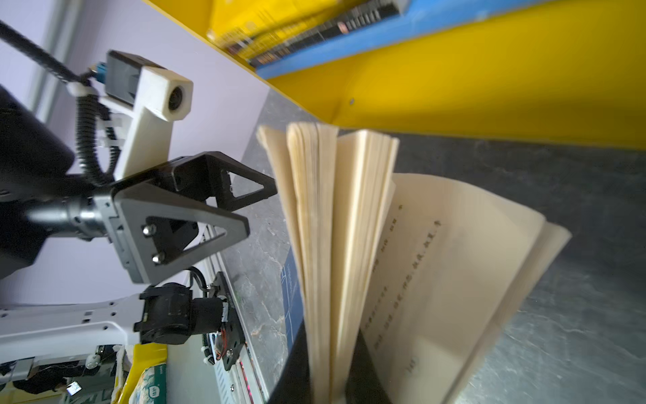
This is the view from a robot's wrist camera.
What's the camera depth reading for pixel (220,348)? Measure in centimetres. Tell me briefly. Close to 44.2 centimeters.
Camera distance of pixel (498,344)? Measure in centimetres. Tell me briefly. Around 17.2 centimeters.
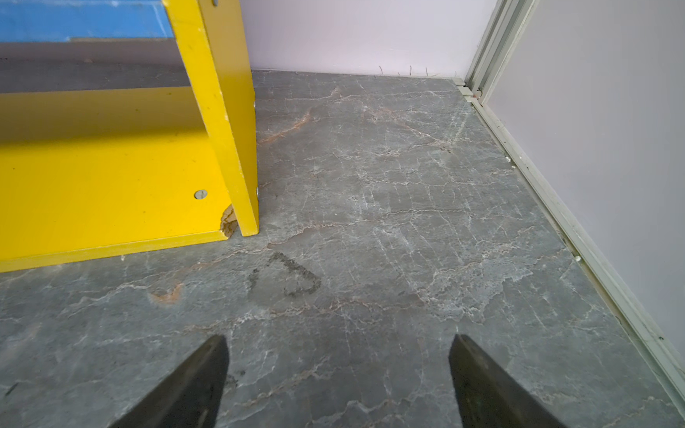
What's the camera depth reading for pixel (639,155)? Measure in centimetres. Tell me briefly. Close to 22.6 centimeters.
Camera distance of pixel (533,54)? Measure in centimetres. Tell me briefly. Around 31.7 centimeters.
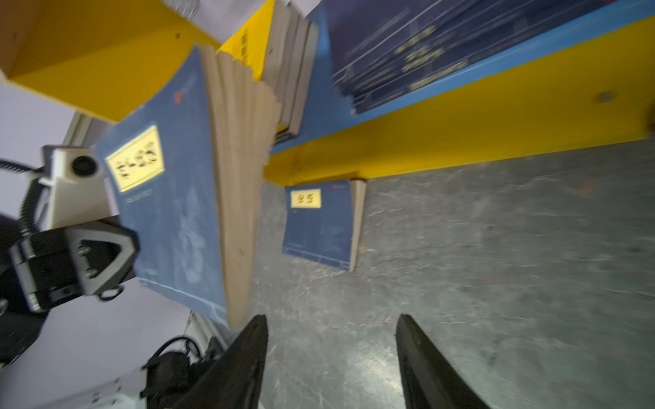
What's the camera depth reading for pixel (299,309)? Measure in centimetres. Tell me briefly. Close to 40.3 centimeters.
Camera distance of pixel (431,318)? Measure in centimetres. Tell me briefly. Around 25.6 centimeters.
